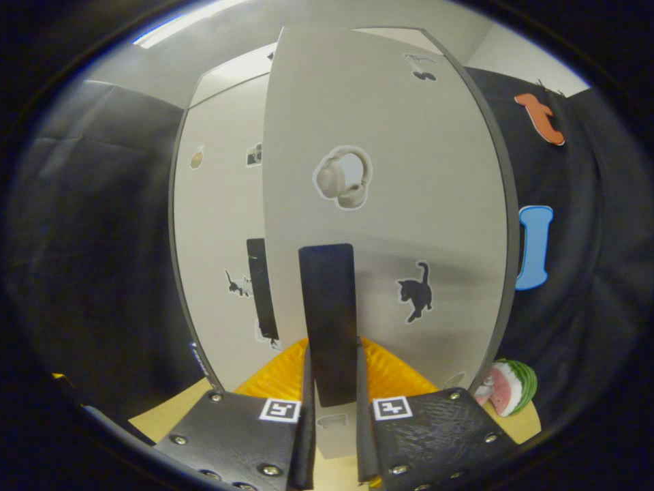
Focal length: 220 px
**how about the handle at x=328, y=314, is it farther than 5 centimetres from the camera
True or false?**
True

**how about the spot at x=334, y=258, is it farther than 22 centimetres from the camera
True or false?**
False

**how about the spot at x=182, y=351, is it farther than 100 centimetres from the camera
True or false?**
False

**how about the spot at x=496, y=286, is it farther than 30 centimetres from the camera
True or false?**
False

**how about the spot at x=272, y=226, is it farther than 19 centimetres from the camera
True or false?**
False

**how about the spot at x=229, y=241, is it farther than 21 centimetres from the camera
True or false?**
True

